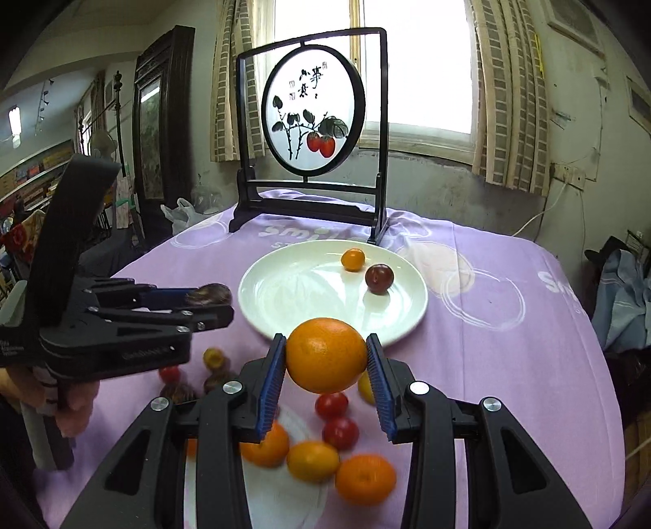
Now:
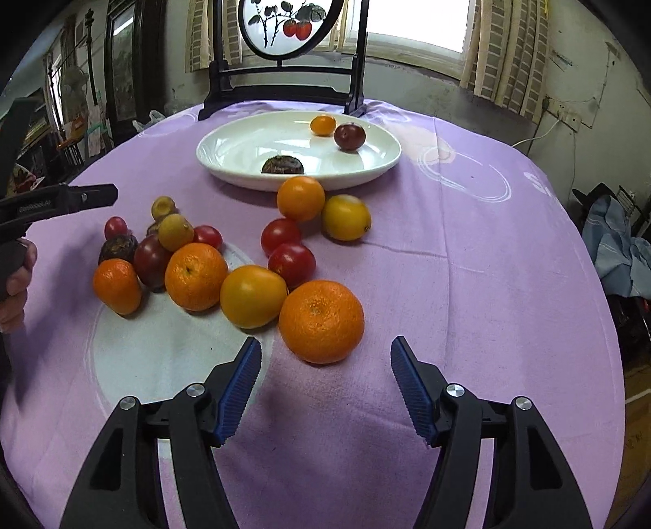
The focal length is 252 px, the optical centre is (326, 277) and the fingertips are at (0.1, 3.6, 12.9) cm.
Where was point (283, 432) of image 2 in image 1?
out of view
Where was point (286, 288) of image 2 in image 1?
[338, 453]
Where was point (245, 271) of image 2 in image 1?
[307, 446]
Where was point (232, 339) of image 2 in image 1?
[295, 487]
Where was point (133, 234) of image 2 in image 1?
[188, 379]
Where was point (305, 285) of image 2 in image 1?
[355, 458]
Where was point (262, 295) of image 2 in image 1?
[320, 463]
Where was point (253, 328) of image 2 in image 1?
[312, 481]
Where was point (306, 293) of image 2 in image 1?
[357, 466]
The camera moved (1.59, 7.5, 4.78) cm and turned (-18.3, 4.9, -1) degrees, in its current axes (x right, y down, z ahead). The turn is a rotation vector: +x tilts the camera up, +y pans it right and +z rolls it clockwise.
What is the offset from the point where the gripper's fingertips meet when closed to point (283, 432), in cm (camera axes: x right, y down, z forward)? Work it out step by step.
In image 1: out of view, so can't triangulate
Estimated depth ≈ 11.2 cm
Right of the camera ≈ -2.3 cm
Down from the camera ≈ 8.1 cm
Offset = (right, down, depth) - fingertips = (-2.3, 8.1, 11.2) - (0.1, 3.6, 12.9) = (-2.4, 4.5, -1.7) cm
Would the fingertips close on that exact spot? no
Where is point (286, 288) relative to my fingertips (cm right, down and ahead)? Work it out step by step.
In image 1: (338, 453)
Lens distortion: too large to triangulate
Estimated depth ≈ 14.5 cm
Right of the camera = (x - centre x) × depth / focal length = (286 - 326) × 14.5 / 252 = -2.3 cm
Down from the camera = (y - centre y) × depth / focal length = (288 - 277) × 14.5 / 252 = 0.6 cm
Offset = (right, down, depth) - fingertips = (-2.3, 0.6, 14.5) - (0.1, 3.6, 12.9) = (-2.4, -3.0, 1.6) cm
Would the fingertips close on that exact spot? no
